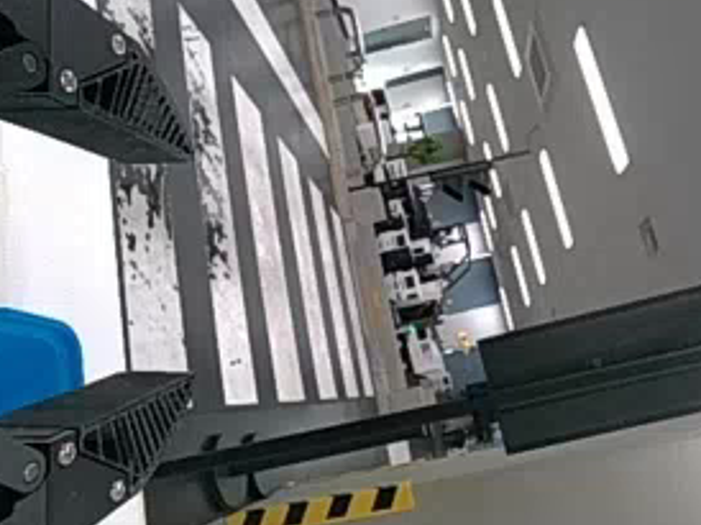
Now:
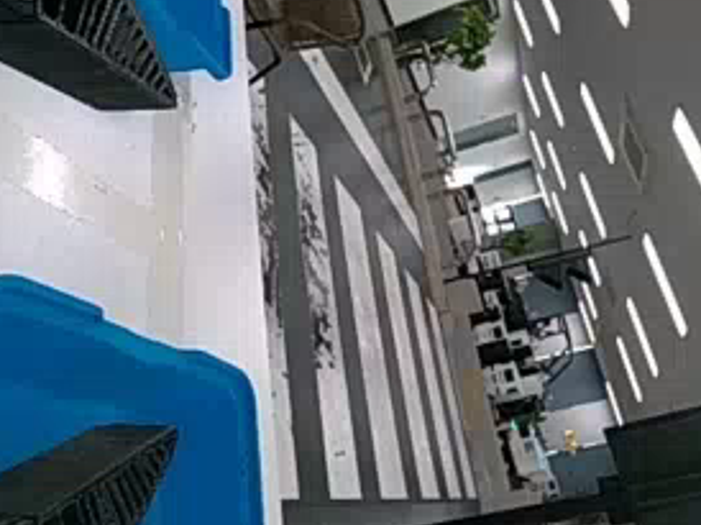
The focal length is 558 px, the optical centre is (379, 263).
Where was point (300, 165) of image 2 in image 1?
[192, 63]
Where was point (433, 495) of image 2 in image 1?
[331, 395]
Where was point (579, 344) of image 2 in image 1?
[478, 252]
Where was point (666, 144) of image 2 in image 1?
[567, 63]
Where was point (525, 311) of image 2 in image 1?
[429, 219]
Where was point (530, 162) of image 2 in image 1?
[442, 69]
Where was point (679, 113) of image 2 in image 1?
[581, 32]
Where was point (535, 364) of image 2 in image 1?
[436, 271]
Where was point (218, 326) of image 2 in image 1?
[54, 265]
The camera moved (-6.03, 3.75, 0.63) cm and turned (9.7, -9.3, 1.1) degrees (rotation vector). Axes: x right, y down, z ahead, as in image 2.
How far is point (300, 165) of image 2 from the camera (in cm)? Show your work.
Same point in image 1: (192, 63)
Lens distortion: small
Without the rotation = (192, 63) rotated by (-9.7, 9.3, -1.1) degrees = (292, 173)
Disparity in x = 292 − 300 = -8 px, too small to triangulate
Estimated depth ≈ 340.3 cm
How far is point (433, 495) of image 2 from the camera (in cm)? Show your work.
Same point in image 1: (331, 395)
Lens distortion: small
Without the rotation = (331, 395) rotated by (-9.7, 9.3, -1.1) degrees = (425, 500)
Disparity in x = 425 − 433 = -8 px, too small to triangulate
Estimated depth ≈ 429.3 cm
